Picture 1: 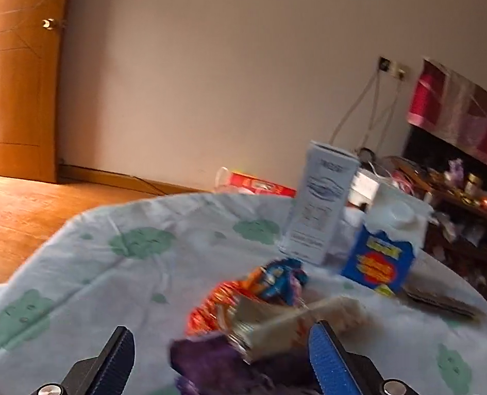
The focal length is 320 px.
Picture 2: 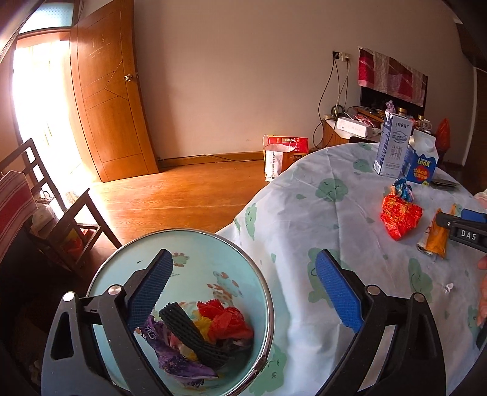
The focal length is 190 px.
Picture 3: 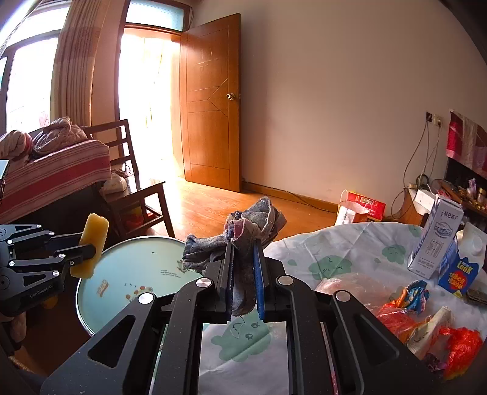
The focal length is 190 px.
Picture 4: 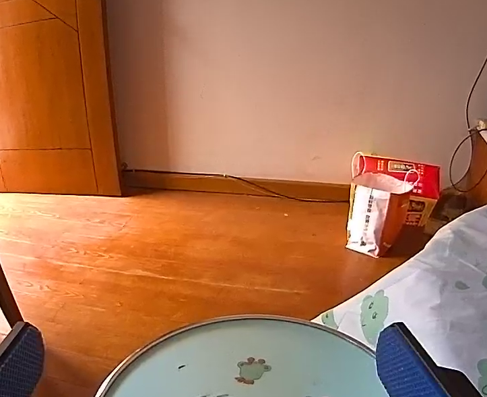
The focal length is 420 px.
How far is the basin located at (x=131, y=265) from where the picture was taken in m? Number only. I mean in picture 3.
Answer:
0.31
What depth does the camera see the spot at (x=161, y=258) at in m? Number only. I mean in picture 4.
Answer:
1.50
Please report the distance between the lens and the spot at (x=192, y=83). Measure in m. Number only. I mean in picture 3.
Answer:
1.76
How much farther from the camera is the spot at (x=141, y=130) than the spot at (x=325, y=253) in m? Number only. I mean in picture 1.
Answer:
1.38
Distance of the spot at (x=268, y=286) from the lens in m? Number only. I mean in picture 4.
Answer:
1.36
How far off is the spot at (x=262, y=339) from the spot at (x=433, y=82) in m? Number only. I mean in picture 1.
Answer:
1.66
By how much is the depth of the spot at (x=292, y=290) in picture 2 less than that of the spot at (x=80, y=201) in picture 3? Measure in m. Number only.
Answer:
0.56
